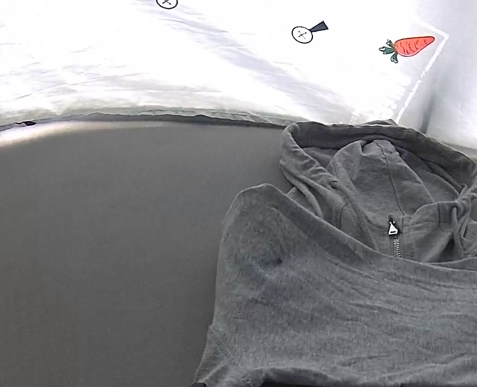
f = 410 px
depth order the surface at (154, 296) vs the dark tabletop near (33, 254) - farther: The dark tabletop near (33, 254)
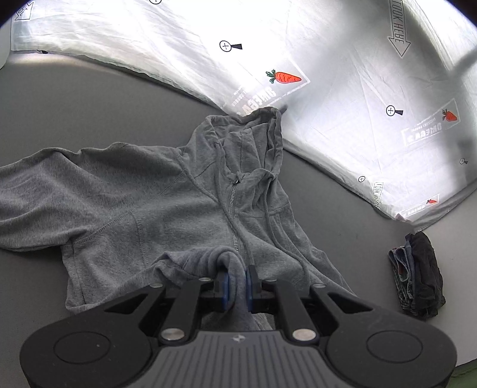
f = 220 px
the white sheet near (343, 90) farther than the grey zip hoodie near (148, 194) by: 5 in
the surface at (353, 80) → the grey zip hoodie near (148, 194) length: 18 in
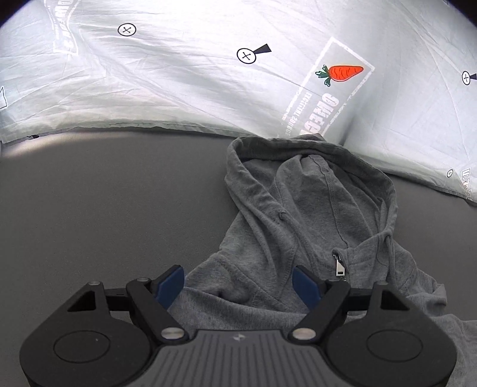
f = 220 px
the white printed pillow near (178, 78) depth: 11 in
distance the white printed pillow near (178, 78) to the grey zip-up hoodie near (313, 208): 11 in
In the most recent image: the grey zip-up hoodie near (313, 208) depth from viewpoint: 10 in
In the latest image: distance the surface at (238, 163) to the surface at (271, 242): 4 in
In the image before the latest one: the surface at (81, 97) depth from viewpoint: 12 in
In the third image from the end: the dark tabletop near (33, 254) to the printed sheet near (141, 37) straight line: 14 in
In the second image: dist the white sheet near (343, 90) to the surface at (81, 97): 21 in
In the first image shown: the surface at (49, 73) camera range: 24 in
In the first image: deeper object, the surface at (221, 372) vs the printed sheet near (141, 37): The printed sheet near (141, 37)
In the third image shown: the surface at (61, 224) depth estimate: 8 in
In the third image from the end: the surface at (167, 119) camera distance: 25 in
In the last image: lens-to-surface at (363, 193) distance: 12 in
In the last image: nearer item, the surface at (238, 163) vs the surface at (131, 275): The surface at (131, 275)
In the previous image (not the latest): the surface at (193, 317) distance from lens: 3 in
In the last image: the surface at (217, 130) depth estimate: 14 in
